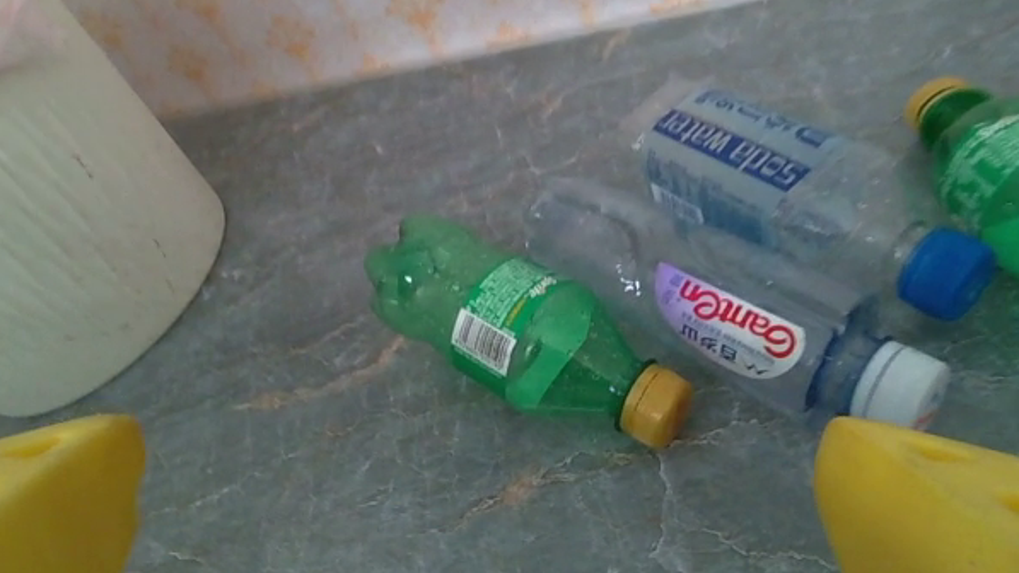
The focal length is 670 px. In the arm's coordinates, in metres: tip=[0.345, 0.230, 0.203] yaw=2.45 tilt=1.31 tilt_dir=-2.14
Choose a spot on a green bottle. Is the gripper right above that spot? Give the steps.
Green bottle: pixel (968, 127)
Spot straight below the gripper: below the picture
Gap right in the picture ≈ 0.149 m
Gap up in the picture ≈ 0.169 m
Picture right, in the arm's axes = (cos(yaw), sin(yaw)) = (cos(2.45), sin(2.45)) = (-0.770, 0.638)
Picture up, in the arm's axes = (-sin(yaw), cos(yaw)) = (-0.638, -0.770)
Move = gap right × picture right + gap up × picture up = 0.149 × (-0.770, 0.638) + 0.169 × (-0.638, -0.770) = (-0.223, -0.035) m
Goal = tip + move = (0.345, 0.230) + (-0.223, -0.035) = (0.122, 0.195) m
Distance to move = √((-0.223)² + (-0.035)²) = 0.226 m
Lined up (within 0.02 m)? 0.226 ≥ 0.02, so no
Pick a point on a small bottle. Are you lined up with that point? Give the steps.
Small bottle: pixel (804, 191)
Spot straight below the gripper: below the picture
Gap right in the picture ≈ 0.083 m
Gap up in the picture ≈ 0.153 m
Picture right, in the arm's axes = (cos(yaw), sin(yaw)) = (cos(2.45), sin(2.45)) = (-0.770, 0.638)
Picture up, in the arm's axes = (-sin(yaw), cos(yaw)) = (-0.638, -0.770)
Move = gap right × picture right + gap up × picture up = 0.083 × (-0.770, 0.638) + 0.153 × (-0.638, -0.770) = (-0.162, -0.065) m
Goal = tip + move = (0.345, 0.230) + (-0.162, -0.065) = (0.183, 0.165) m
Distance to move = √((-0.162)² + (-0.065)²) = 0.175 m
Lined up (within 0.02 m)? 0.175 ≥ 0.02, so no
